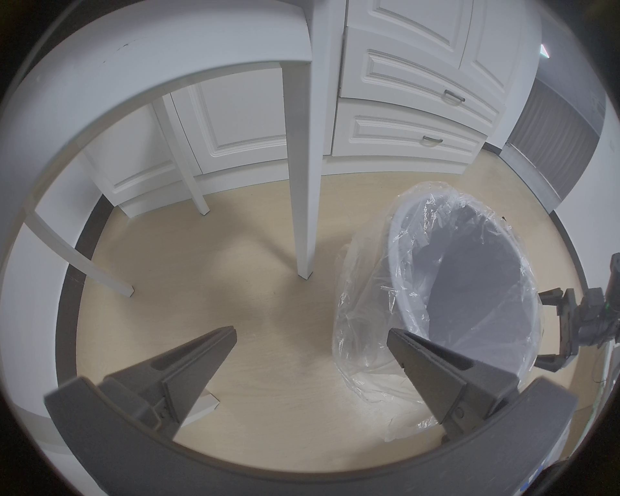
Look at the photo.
(1) What distance separates the surface at x=431, y=212 from the camera? Measure in mm. No need to be exact. Don't use digits.
Solution: One hundred seventy-one millimetres
(2) What distance separates the surface at x=165, y=165 from the camera? Measure in mm. No need to be exact. Don't use digits.
Solution: Three hundred fifty-nine millimetres
(3) What distance separates the surface at x=328, y=384 from the camera? Measure in mm. No need to be exact. Don't use digits.
Solution: Two hundred fifty-two millimetres
